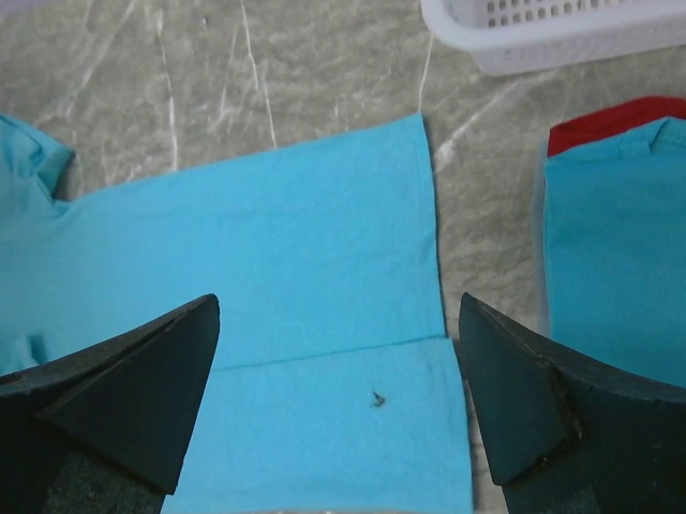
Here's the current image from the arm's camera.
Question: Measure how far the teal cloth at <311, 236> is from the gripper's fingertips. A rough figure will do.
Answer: 0.22 m

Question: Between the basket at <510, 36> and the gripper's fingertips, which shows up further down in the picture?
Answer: the gripper's fingertips

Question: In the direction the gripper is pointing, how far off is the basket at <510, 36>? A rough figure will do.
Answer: 0.17 m

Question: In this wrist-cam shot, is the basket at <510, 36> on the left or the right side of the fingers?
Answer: right

